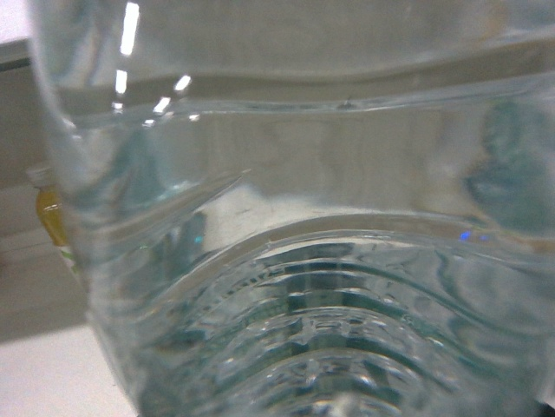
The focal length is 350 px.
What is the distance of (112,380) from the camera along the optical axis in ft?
1.083

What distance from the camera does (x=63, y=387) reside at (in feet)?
1.100

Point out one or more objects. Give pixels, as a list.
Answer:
- clear water bottle (312, 261)

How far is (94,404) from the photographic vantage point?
1.016 ft

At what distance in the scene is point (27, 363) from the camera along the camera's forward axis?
37.4 cm
